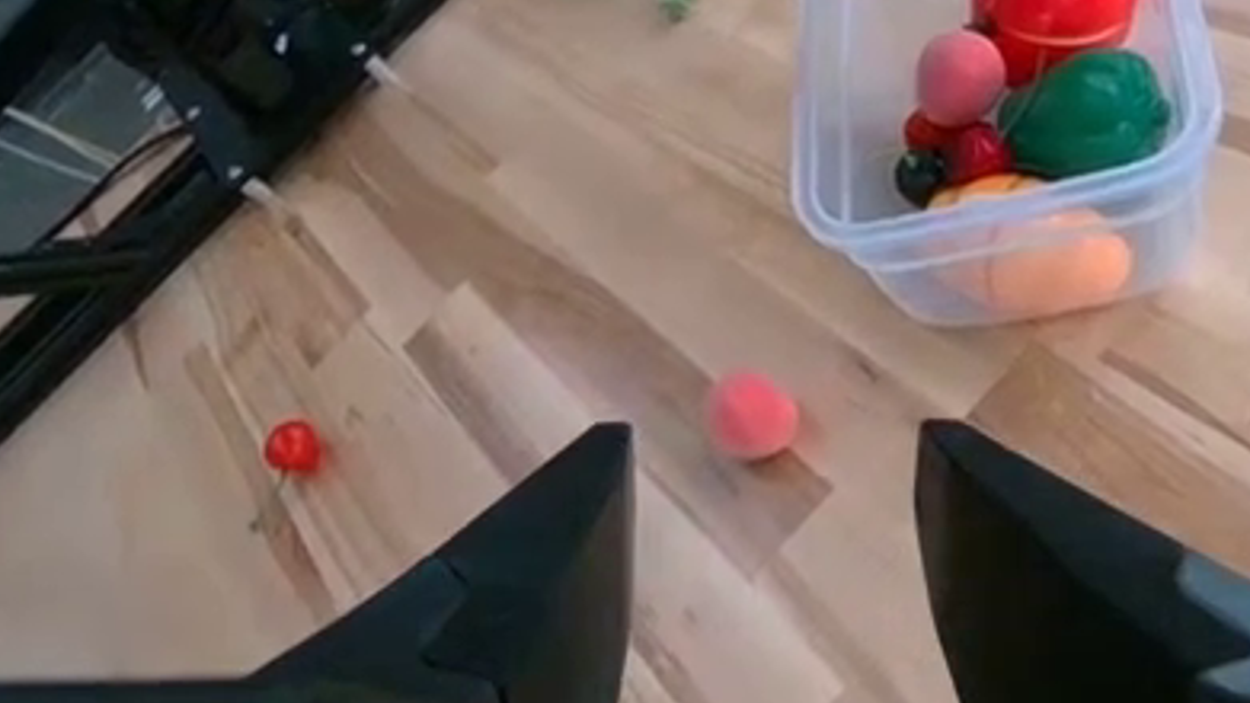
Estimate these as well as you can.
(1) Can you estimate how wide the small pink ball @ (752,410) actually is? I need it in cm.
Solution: ~3.2 cm.
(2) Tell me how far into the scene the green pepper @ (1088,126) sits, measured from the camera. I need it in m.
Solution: ~0.339 m.
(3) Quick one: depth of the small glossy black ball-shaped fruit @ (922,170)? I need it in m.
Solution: ~0.386 m.
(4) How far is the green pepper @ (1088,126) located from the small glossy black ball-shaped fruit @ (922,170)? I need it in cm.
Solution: ~6.5 cm.
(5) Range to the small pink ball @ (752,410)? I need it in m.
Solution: ~0.368 m.
